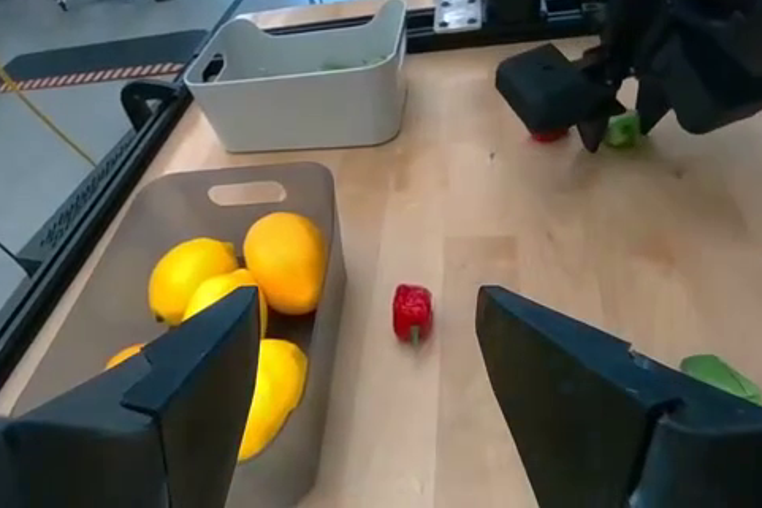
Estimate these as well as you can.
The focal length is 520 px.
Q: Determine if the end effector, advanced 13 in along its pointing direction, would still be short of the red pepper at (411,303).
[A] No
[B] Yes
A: A
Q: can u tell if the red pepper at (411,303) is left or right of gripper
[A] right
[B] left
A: A
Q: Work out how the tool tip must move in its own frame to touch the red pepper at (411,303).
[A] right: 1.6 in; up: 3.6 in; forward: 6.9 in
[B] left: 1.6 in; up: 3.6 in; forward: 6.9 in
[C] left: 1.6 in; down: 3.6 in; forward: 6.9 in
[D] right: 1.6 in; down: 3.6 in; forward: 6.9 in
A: D
